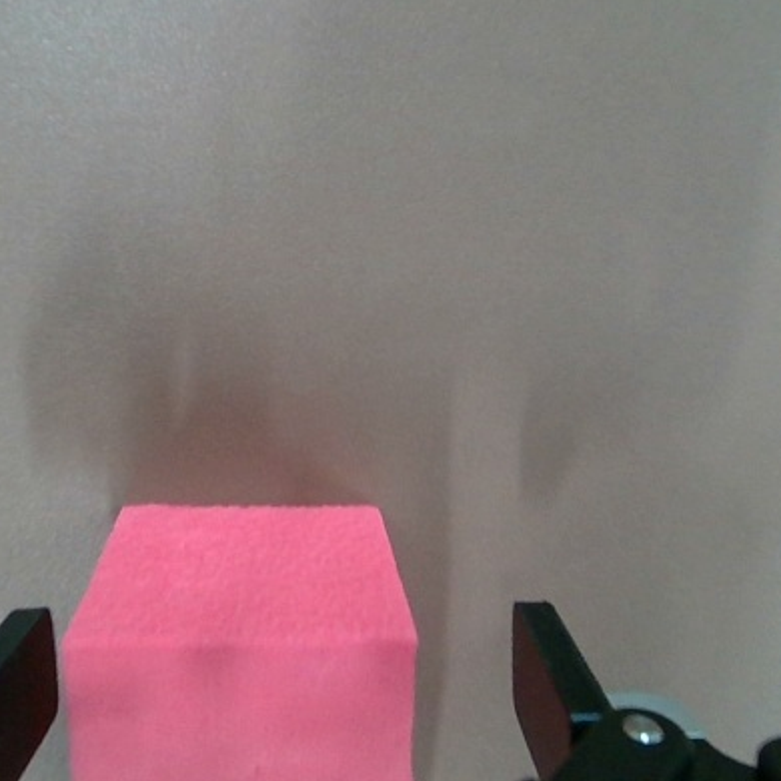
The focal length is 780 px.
The horizontal offset in the image from the tool tip to the block near (235, 655) is 0.5 cm to the left.
The distance from the camera to the block near (235, 655) comes out to 12.1 cm.
